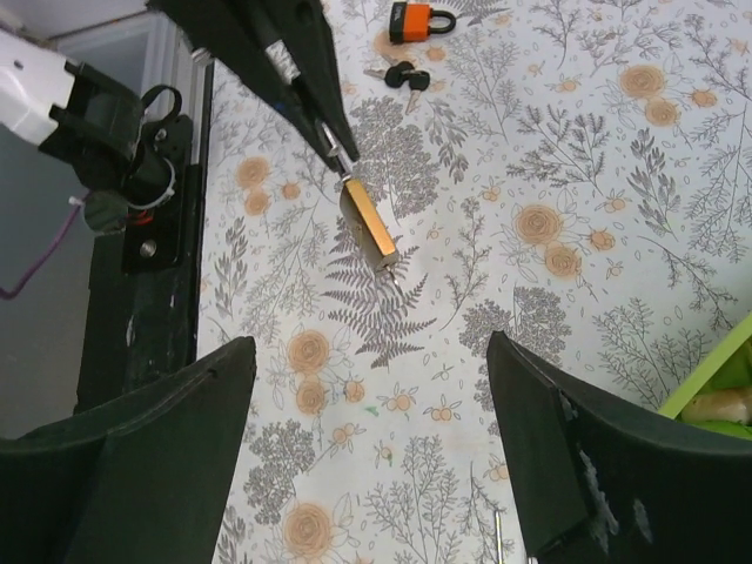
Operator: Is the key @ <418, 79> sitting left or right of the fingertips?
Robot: Right
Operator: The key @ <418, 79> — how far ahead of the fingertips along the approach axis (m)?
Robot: 0.406 m
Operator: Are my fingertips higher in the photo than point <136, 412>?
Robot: Yes
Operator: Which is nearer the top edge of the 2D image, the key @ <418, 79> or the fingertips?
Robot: The key @ <418, 79>
